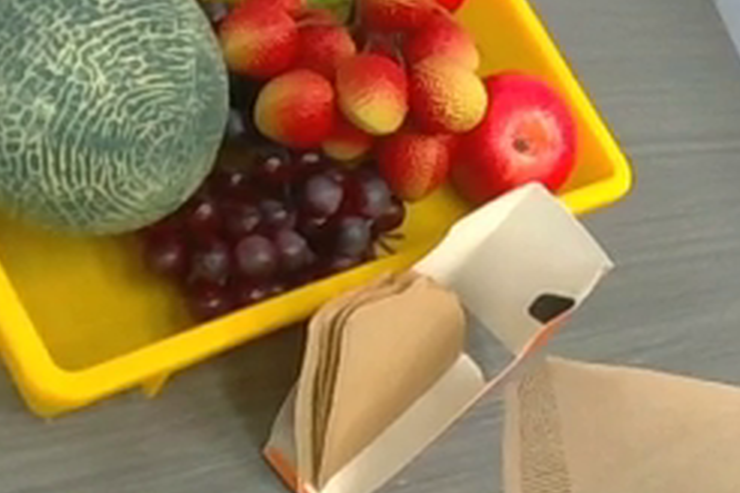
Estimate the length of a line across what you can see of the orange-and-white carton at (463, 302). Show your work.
Physical span ≈ 18.4 cm
Opposite edges: (275, 464), (568, 214)
Span in the image = sqrt((568 - 275)^2 + (464 - 214)^2) = 385 px
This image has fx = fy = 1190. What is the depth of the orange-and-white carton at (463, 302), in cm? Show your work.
Depth = focal length * physical span / span in the image = 1190 * 18.4 / 385 = 56.9 cm
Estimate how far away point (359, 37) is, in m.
0.612
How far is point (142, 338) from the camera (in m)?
0.559
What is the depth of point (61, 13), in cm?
43.2
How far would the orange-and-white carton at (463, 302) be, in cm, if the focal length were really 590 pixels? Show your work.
Depth = focal length * physical span / span in the image = 590 * 18.4 / 385 = 28.2 cm
